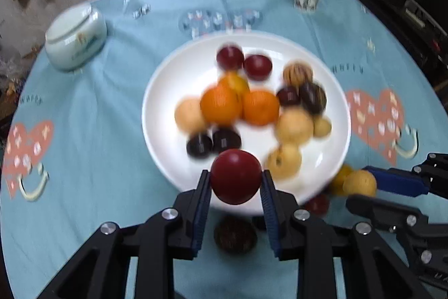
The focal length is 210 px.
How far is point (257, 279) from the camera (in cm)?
16.7
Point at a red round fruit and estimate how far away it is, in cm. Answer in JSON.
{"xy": [236, 177], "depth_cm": 10.9}
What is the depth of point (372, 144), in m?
0.250
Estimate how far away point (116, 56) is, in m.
0.304
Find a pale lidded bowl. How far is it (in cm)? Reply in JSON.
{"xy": [76, 40], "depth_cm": 25.2}
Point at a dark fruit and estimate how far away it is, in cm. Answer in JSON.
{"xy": [235, 234], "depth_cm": 17.6}
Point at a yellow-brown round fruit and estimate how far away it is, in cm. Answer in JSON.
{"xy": [359, 182], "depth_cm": 11.9}
